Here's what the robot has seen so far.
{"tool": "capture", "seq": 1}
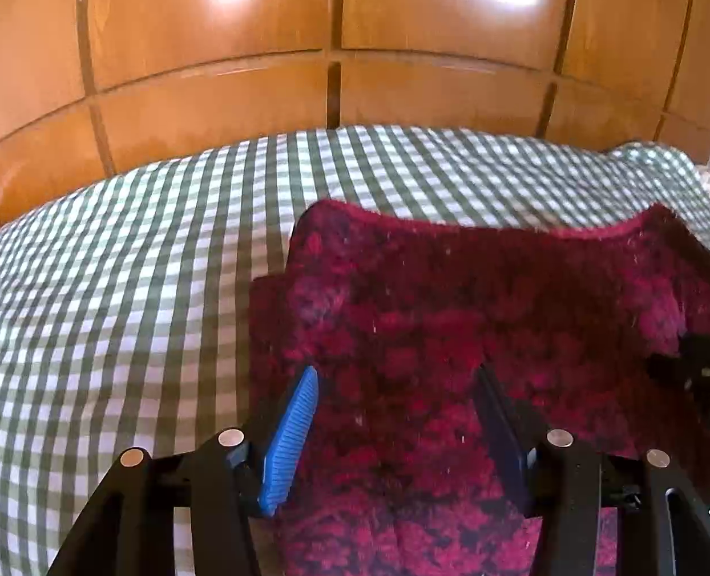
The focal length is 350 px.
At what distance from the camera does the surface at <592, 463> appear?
5.8 cm.
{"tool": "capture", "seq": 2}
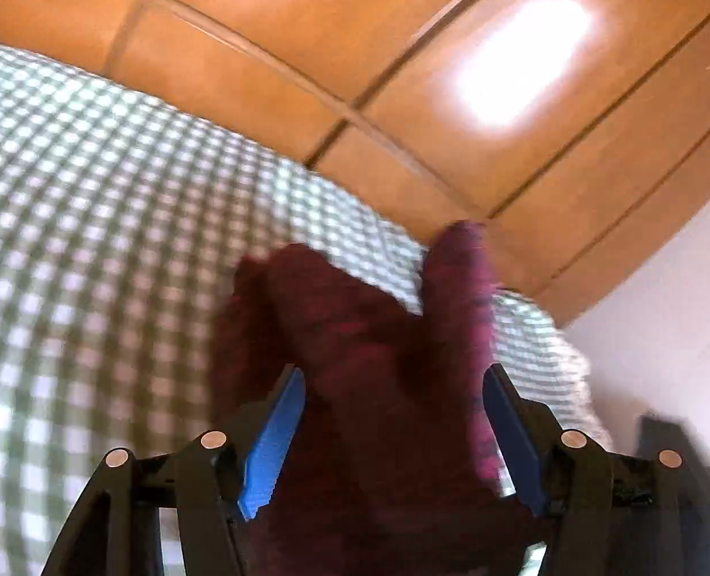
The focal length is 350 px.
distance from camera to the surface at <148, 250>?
27.3 cm.
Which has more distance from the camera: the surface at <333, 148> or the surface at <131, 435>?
The surface at <333, 148>.
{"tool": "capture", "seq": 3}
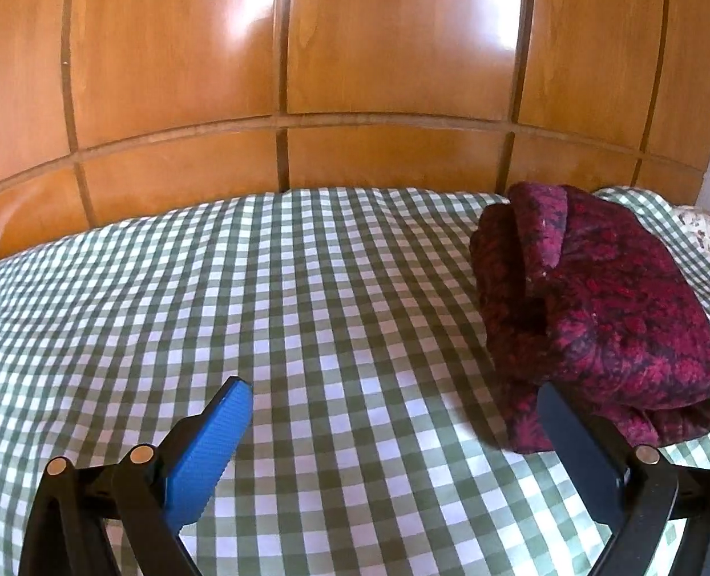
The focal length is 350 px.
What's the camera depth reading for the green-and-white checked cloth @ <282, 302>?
36.7 cm.
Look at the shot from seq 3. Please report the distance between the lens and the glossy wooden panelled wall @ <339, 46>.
46.5 cm.
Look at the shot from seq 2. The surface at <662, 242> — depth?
98.4 cm.
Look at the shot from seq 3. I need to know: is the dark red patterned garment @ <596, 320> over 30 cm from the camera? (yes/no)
No.
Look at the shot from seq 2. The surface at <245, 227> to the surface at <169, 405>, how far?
23.2 cm.
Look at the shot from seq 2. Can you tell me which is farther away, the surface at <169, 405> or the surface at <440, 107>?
The surface at <440, 107>.
